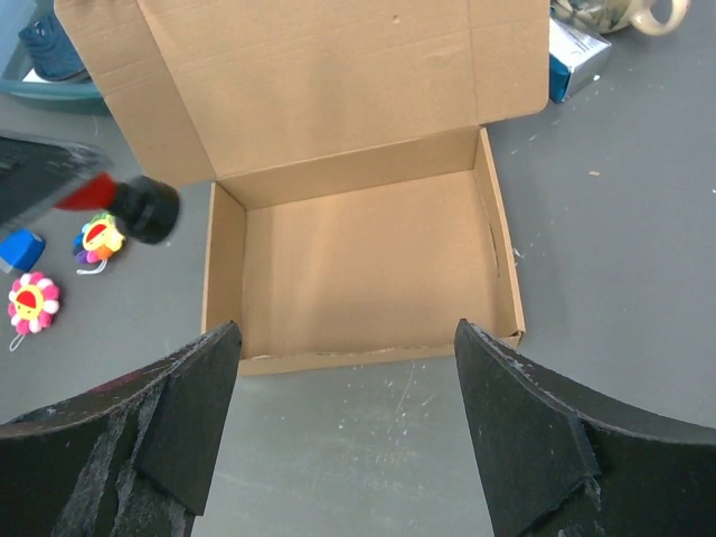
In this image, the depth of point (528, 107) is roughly 34 centimeters.
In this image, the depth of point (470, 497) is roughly 34 centimeters.
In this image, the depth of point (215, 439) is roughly 12 centimeters.
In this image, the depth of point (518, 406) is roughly 10 centimeters.
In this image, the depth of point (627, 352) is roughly 35 centimeters.
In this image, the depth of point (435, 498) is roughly 35 centimeters.
